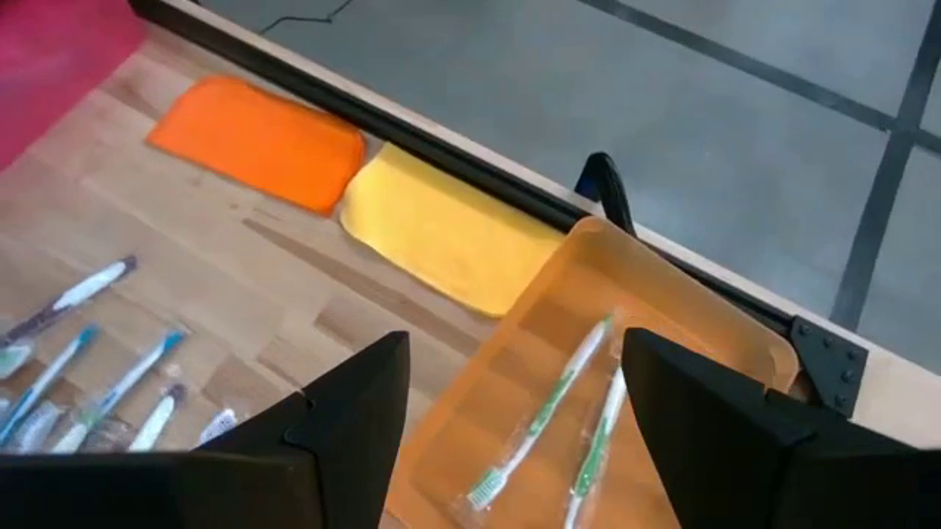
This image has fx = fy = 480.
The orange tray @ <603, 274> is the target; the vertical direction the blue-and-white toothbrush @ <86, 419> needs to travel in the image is up.
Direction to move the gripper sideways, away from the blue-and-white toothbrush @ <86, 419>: right.
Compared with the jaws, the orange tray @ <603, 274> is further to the right in the image.
